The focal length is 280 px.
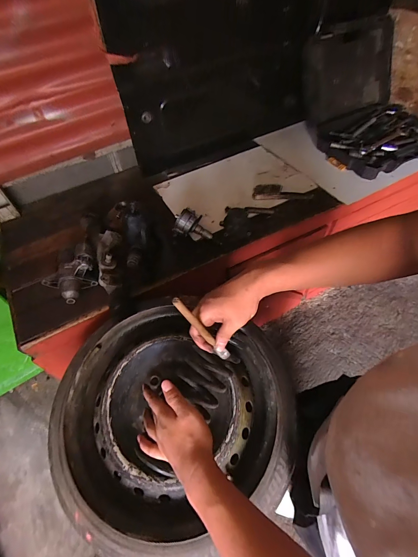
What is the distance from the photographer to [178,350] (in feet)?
1.890

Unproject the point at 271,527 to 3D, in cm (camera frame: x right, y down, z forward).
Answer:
(6.8, 27.1, 30.5)

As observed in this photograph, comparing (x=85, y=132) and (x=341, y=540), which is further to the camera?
(x=85, y=132)

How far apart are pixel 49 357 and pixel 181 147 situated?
905mm

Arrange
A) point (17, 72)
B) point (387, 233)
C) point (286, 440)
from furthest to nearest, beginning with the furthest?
1. point (17, 72)
2. point (286, 440)
3. point (387, 233)

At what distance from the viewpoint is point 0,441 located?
1.229m

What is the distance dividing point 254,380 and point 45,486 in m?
1.274

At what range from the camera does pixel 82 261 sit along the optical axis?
0.800 m

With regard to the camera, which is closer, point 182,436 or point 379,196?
point 182,436

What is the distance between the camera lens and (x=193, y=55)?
976mm

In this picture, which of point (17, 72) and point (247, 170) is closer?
point (17, 72)

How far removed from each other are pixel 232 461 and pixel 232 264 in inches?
23.16

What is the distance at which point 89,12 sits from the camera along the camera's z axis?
782 millimetres

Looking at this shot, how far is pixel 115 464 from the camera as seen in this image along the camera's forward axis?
1.542ft

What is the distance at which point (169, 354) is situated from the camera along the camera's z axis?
0.574 m

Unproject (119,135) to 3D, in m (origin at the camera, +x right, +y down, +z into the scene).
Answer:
(-0.329, -0.525, 1.030)

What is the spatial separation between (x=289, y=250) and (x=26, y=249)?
93.3 cm

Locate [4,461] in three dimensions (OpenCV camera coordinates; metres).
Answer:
(-0.877, 0.784, 1.198)

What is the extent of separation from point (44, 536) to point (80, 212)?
50.12 inches

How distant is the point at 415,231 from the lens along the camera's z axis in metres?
0.335

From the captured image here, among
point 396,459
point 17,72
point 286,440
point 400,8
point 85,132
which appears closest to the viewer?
point 396,459

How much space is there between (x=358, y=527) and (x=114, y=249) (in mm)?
877

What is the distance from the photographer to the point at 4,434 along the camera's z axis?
125.8 centimetres
